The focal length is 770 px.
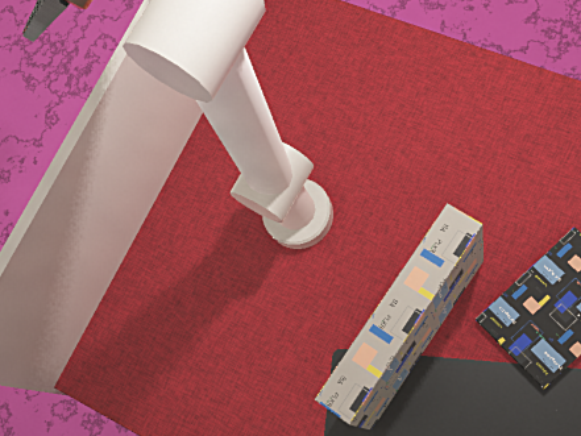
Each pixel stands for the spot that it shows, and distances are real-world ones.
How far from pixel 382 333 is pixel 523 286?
286 millimetres

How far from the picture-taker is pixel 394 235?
4.143 feet

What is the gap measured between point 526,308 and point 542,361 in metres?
0.083

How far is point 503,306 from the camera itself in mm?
1166

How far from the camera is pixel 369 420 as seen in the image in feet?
3.654

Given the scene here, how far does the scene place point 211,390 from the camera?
126.0 cm

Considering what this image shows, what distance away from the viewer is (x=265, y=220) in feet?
4.226

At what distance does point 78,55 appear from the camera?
2.535m

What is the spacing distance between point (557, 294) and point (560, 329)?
0.055 m

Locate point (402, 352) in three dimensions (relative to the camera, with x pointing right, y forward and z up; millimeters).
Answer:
(153, 1036, -183)

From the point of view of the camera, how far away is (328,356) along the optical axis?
1.230 meters

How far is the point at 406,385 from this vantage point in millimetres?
1186

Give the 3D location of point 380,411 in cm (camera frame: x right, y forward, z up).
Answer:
(13.6, 115.1, -29.3)

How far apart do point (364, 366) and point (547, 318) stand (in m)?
0.326

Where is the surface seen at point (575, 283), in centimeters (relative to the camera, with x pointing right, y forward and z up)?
(43.3, 115.0, -10.0)

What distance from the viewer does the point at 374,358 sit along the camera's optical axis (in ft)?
3.300
